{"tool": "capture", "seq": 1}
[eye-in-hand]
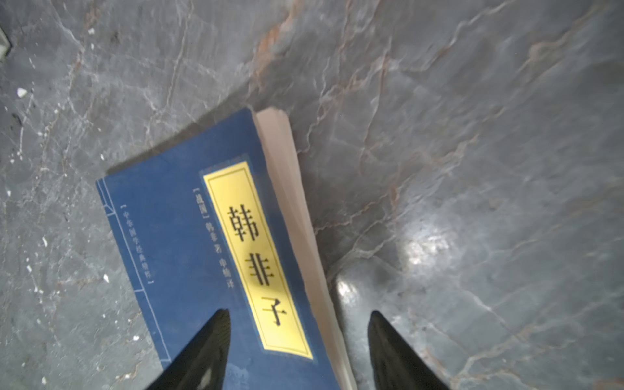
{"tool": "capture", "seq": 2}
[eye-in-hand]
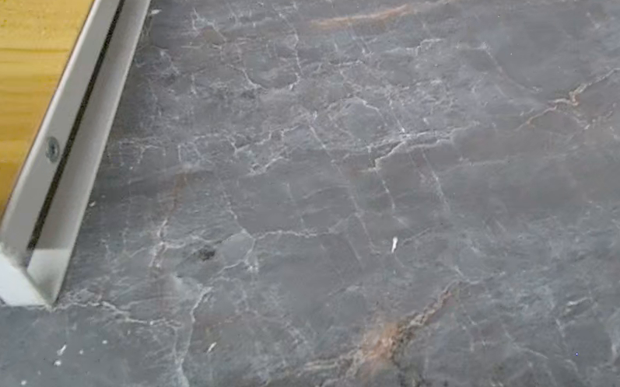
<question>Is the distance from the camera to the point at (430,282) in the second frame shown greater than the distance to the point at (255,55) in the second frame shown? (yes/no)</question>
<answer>No</answer>
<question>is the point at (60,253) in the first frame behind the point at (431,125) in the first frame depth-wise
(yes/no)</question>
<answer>Yes</answer>
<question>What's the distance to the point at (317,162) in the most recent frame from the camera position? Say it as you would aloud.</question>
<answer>Two hundred twenty-three millimetres</answer>
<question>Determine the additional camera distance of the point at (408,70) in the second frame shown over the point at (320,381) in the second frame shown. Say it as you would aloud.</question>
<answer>Ninety-two millimetres</answer>
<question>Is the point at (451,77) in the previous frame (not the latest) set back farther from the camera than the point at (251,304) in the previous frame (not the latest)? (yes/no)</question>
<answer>No</answer>
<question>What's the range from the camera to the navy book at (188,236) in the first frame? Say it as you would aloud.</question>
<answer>One hundred seventeen millimetres</answer>
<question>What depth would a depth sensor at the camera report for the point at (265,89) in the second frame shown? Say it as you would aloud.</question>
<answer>Two hundred fifty-one millimetres</answer>
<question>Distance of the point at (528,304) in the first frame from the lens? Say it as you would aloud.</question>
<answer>Ninety-six millimetres</answer>
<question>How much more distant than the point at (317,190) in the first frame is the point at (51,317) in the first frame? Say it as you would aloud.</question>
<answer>Seventy-nine millimetres</answer>
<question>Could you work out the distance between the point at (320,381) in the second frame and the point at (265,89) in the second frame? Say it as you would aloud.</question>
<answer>One hundred thirty-three millimetres</answer>
